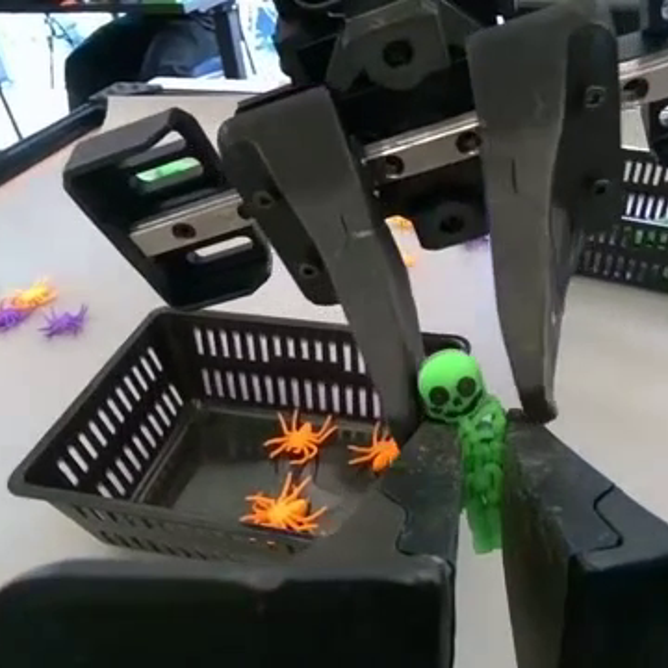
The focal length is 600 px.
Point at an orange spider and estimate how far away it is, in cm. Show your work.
Pixel: (277, 509)
Edges: (254, 495), (325, 511)
Span in pixels = √((325 - 254)² + (511 - 495)²) = 73 px
Physical span ≈ 3.3 cm
Distance = focal length × physical span / span in pixels = 600 × 3.3 / 73 = 27.1 cm
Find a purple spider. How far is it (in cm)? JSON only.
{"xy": [65, 323], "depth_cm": 37.9}
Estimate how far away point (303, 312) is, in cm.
38.5
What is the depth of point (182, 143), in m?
0.155
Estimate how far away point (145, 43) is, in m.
2.098
